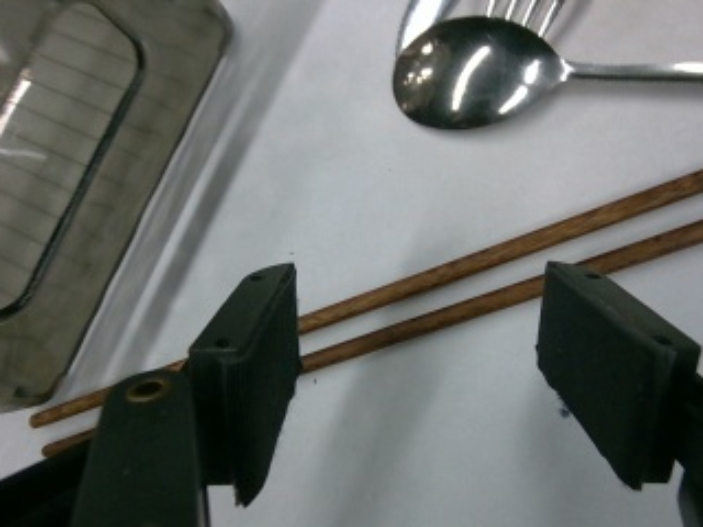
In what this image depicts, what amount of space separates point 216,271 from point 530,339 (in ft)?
0.341

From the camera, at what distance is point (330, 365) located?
0.152 metres

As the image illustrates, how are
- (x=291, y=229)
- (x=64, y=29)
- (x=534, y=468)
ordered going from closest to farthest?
(x=64, y=29)
(x=534, y=468)
(x=291, y=229)

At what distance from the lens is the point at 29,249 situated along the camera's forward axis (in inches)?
5.18

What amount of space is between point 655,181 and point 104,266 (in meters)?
0.176

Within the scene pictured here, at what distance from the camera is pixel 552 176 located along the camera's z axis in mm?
146

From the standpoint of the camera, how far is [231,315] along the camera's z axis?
0.081m

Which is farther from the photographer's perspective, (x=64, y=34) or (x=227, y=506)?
(x=227, y=506)

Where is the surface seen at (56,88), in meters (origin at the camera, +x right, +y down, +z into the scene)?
(-0.071, -0.042, 0.120)

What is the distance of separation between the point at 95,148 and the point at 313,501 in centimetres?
12.1

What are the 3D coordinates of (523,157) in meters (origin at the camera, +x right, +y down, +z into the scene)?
(0.055, -0.034, 0.149)

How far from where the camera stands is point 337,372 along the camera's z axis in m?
0.151

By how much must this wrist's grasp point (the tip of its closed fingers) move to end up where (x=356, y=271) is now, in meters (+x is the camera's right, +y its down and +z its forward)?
(-0.015, -0.005, 0.041)

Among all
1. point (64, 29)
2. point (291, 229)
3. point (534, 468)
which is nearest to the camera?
point (64, 29)

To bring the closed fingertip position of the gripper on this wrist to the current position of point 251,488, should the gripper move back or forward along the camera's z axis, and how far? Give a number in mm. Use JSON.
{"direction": "back", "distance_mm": 41}

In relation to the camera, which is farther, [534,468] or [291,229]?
[291,229]

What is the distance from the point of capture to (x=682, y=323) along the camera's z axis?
0.436ft

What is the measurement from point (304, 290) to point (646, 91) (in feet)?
0.414

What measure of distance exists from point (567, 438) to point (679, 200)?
3.11 inches

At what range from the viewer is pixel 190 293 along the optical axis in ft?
0.539

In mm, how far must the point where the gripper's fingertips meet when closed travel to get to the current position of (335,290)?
47

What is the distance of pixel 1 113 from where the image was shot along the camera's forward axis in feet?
0.362

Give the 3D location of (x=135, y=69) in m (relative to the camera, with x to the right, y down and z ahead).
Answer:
(-0.061, -0.055, 0.138)

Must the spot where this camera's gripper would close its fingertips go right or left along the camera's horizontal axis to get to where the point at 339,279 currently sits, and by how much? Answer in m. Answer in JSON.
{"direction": "left", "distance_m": 0.021}

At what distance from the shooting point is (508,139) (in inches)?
5.92

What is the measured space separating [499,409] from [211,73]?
0.481ft

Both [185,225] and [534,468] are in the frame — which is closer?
[534,468]
